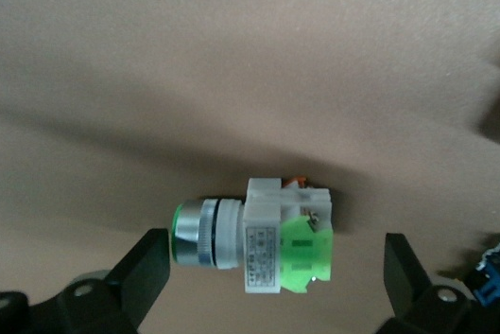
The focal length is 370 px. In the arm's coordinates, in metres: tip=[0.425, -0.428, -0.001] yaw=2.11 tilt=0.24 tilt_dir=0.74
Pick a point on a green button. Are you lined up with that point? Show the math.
Green button: at (260, 236)
Going straight down, the gripper lands at: (277, 254)
Offset right in the image ≈ -0.005 m
Offset up in the image ≈ 0.025 m
Image right, in the arm's axes = (cos(yaw), sin(yaw)) = (cos(2.11), sin(2.11)) = (-0.513, 0.858)
Image up, in the arm's axes = (-sin(yaw), cos(yaw)) = (-0.858, -0.513)
Move = offset right × image right + offset up × image up = -0.005 × (-0.513, 0.858) + 0.025 × (-0.858, -0.513) = (-0.019, -0.017) m
Target = tip + move = (0.425, -0.428) + (-0.019, -0.017) = (0.406, -0.445) m
Distance to move = √((-0.019)² + (-0.017)²) = 0.025 m
Lined up (within 0.02 m)? 0.025 ≥ 0.02, so no
